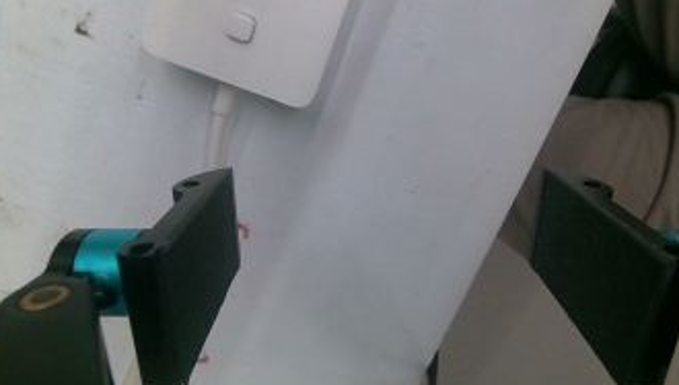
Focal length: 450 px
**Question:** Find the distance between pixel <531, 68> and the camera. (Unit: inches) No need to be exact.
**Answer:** 10 in or so.

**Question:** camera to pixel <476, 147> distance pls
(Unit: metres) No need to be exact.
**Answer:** Somewhere near 0.25 m.

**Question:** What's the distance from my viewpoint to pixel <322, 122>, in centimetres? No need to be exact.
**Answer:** Estimated at 25 cm.

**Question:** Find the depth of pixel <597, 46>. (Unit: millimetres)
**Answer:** 478 mm from the camera.

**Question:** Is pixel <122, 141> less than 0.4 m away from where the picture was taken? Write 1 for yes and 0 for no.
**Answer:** 1

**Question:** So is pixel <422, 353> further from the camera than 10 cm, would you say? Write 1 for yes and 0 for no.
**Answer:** 1

